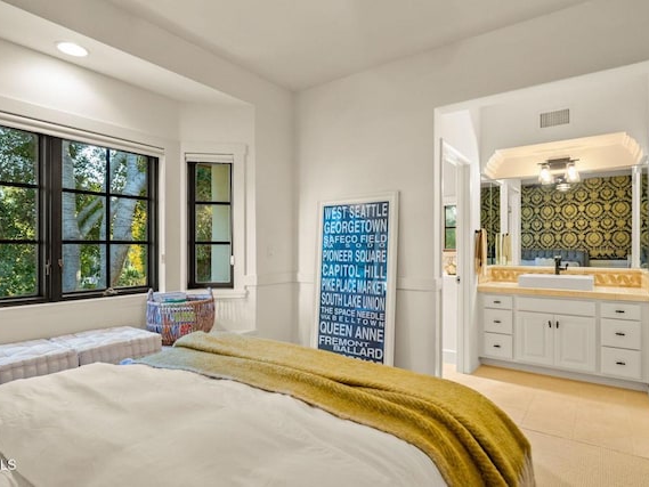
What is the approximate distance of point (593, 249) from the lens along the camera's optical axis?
3851 mm

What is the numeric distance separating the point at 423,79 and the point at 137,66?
2.03 m

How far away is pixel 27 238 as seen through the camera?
257cm

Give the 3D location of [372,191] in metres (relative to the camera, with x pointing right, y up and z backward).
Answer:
(0.40, 0.43, -3.28)

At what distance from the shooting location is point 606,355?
3387 mm

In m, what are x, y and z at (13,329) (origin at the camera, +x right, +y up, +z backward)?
(-1.85, -0.51, -2.40)

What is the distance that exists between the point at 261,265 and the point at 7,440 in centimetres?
237

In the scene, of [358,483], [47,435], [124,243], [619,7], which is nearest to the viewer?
[358,483]

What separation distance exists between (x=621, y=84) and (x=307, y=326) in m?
3.57

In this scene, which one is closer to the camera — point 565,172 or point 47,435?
point 47,435

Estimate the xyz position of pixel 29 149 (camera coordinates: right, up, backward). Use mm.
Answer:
(-1888, 598, -2587)

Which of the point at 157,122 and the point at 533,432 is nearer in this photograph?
the point at 533,432

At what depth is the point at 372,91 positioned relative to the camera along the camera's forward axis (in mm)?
3274

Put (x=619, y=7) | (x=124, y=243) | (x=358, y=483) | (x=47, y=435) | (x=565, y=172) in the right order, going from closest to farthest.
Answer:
1. (x=358, y=483)
2. (x=47, y=435)
3. (x=619, y=7)
4. (x=124, y=243)
5. (x=565, y=172)

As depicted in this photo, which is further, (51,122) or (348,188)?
(348,188)

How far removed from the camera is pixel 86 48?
2.47 m

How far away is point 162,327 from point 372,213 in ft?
5.91

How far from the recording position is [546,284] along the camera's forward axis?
12.3ft

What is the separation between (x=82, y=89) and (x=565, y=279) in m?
4.22

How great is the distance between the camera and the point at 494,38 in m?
2.70

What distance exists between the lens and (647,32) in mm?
2231

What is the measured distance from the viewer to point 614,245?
3.73 metres

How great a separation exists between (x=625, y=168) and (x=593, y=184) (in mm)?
282
